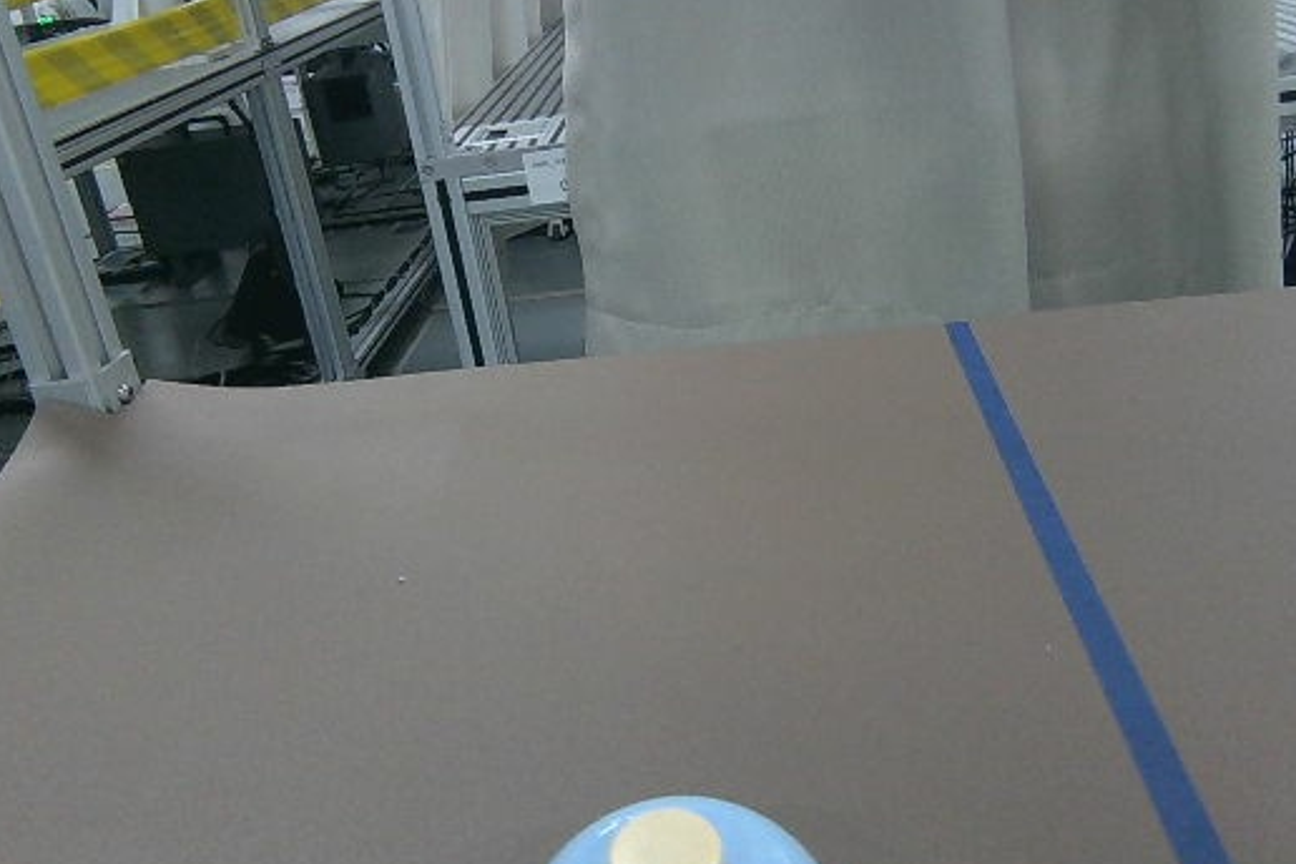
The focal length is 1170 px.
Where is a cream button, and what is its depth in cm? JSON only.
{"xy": [664, 852], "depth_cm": 20.5}
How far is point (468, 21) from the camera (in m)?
1.337
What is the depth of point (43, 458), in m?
0.505
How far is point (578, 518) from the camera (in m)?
0.408
